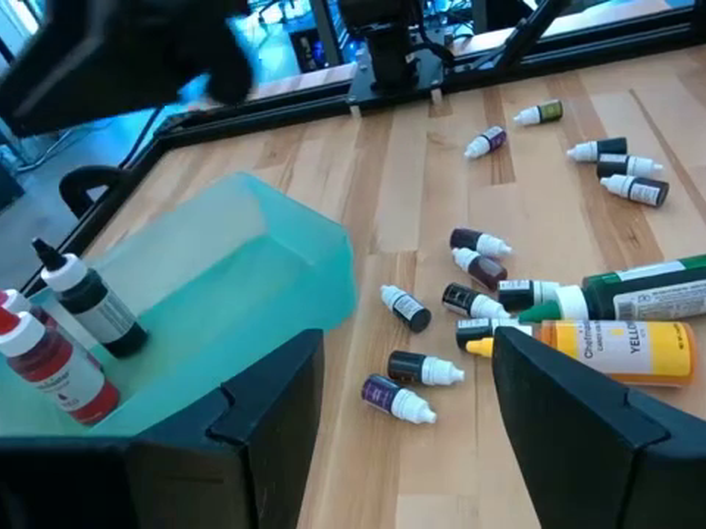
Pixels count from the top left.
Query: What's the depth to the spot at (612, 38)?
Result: around 55.5 cm
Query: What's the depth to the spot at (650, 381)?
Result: around 24.9 cm
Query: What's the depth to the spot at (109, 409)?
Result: around 36.1 cm
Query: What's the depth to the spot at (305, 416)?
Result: around 8.7 cm
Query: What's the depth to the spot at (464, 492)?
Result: around 25.0 cm
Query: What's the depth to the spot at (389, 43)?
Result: around 58.3 cm
